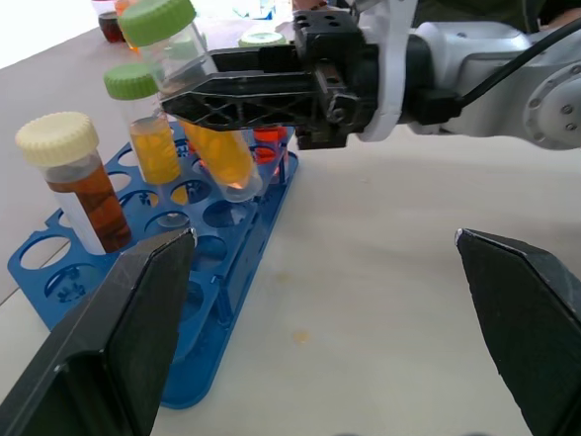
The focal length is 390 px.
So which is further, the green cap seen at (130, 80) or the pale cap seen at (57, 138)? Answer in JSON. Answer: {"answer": "green cap"}
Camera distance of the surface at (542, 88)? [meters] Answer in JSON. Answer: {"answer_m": 0.198}
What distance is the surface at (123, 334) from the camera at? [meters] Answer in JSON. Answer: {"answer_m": 0.062}
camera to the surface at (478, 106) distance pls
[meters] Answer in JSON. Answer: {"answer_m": 0.211}
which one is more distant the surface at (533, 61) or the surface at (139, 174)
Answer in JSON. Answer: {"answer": "surface at (139, 174)"}
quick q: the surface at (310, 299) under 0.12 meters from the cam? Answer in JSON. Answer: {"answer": false}
